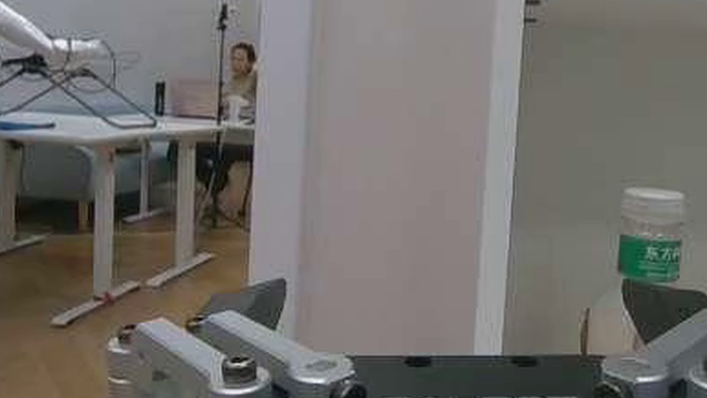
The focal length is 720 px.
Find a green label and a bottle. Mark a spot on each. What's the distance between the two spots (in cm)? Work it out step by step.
Green label: pixel (645, 259), depth ≈ 46.7 cm
Bottle: pixel (649, 213), depth ≈ 46.8 cm
Difference in the image plane ≈ 3.0 cm
Depth difference = 46.8 − 46.7 = 0.1 cm
Total distance = √(difference in the image plane² + depth difference²) = √(3.0² + 0.1²) = 3.0 cm
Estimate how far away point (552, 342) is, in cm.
69.8
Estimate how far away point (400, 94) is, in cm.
72.4
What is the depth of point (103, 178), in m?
2.940
